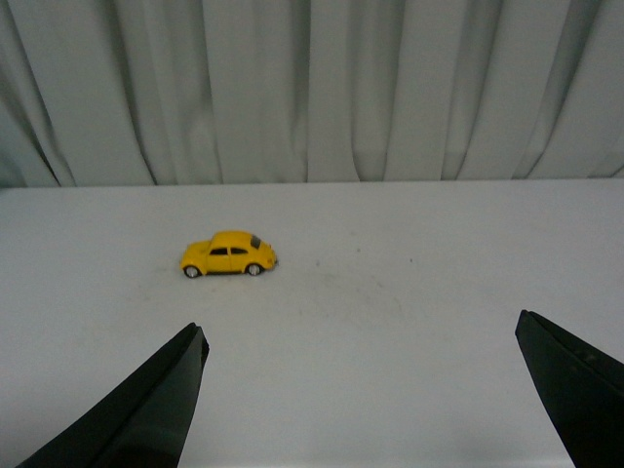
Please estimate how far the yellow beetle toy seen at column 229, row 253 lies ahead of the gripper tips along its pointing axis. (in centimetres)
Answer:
32.0 cm
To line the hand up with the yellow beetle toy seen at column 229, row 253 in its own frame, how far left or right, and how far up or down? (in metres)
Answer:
left 0.109 m, down 0.181 m
